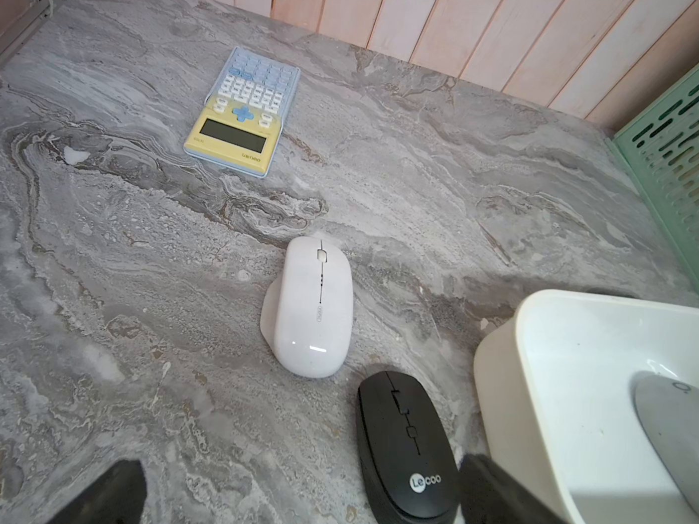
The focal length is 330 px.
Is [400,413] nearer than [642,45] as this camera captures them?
Yes

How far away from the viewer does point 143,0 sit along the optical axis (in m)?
0.394

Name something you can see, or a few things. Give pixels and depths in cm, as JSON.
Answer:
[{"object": "white mouse", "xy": [310, 306], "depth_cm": 23.5}, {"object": "black mouse", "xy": [405, 454], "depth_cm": 20.8}]

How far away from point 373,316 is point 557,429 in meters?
0.160

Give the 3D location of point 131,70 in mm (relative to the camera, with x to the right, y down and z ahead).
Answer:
(-229, -187, 329)

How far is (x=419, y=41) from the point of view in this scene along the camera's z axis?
487 mm

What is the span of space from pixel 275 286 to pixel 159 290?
8.7 cm

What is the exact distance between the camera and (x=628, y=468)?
11.19 inches

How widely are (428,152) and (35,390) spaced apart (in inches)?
16.29

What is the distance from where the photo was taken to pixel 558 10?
471 mm

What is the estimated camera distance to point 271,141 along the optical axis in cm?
32.3

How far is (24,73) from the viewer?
0.932 feet

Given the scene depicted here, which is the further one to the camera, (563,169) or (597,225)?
(563,169)

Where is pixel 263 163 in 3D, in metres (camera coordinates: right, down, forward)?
(-0.081, -0.086, 0.307)

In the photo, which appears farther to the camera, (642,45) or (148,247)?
(642,45)

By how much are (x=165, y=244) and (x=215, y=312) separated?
0.225 ft

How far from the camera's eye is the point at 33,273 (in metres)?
0.205

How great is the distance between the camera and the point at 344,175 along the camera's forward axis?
352 millimetres
